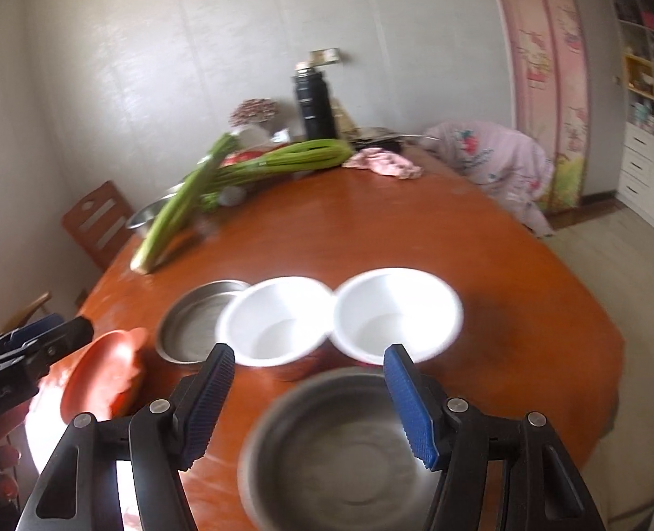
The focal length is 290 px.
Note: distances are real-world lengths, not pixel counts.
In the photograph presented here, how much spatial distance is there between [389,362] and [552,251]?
1.216 ft

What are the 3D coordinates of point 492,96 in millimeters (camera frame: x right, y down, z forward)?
(885, -895, 1132)

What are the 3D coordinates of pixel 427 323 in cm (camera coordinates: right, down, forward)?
(9.3, 5.3, 25.0)

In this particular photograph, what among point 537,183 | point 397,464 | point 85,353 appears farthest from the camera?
point 537,183

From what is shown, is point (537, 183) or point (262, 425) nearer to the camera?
point (262, 425)

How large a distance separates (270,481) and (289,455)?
2.8 centimetres

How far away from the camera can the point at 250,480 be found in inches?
5.59

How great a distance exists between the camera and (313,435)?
0.628 ft

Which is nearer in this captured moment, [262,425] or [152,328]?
[262,425]

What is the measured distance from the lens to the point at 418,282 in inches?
10.06

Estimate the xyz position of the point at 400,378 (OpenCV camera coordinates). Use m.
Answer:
(0.026, 0.039, 0.093)

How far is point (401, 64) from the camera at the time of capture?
40.38 inches

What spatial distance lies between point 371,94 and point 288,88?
1.188 ft

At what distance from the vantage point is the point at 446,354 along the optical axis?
24.2cm

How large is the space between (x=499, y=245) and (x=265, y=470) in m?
0.383

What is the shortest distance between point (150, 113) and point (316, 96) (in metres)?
0.836

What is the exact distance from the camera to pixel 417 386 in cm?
8.5

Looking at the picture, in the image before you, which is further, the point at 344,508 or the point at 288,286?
the point at 288,286

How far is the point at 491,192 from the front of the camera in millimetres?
1053

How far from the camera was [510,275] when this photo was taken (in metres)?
0.302

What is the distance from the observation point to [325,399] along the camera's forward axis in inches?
7.71

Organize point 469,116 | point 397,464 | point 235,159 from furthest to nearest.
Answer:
1. point 469,116
2. point 235,159
3. point 397,464

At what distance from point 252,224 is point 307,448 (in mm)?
438
